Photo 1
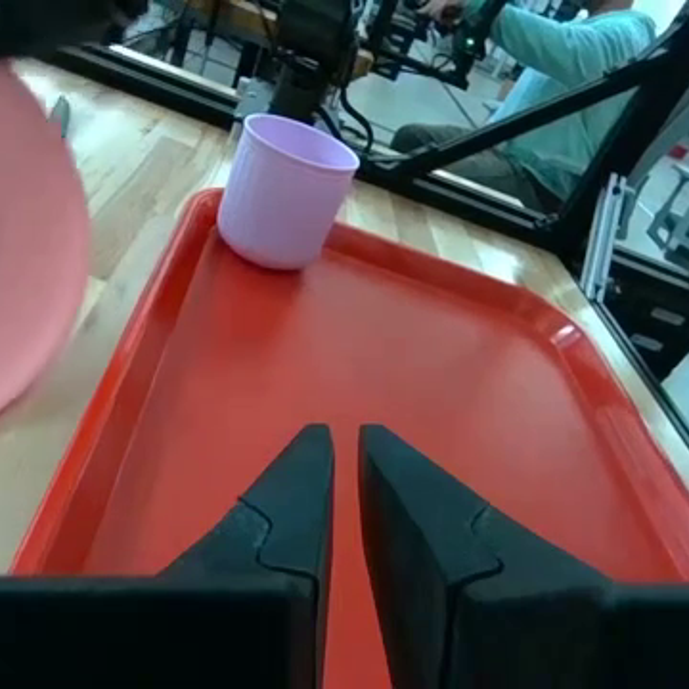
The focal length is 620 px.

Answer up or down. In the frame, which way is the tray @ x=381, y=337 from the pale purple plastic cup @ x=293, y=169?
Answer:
down
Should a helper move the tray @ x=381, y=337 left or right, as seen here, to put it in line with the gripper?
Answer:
left
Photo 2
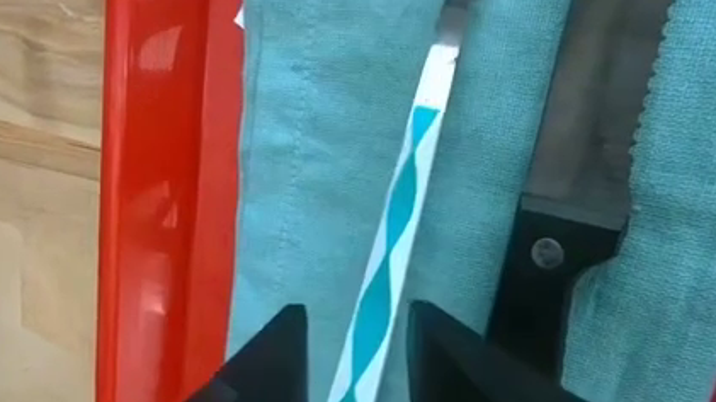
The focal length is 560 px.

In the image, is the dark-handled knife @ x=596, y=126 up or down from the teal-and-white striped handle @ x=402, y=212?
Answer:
up
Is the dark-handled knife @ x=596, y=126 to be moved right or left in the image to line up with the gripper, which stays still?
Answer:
left
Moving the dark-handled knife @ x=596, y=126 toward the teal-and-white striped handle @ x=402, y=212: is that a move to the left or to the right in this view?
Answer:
left
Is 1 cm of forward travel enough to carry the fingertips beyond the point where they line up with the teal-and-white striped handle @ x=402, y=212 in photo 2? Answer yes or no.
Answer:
no
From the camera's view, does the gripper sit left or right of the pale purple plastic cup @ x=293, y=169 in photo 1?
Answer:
right
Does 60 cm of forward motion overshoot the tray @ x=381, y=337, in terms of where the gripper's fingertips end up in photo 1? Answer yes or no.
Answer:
yes
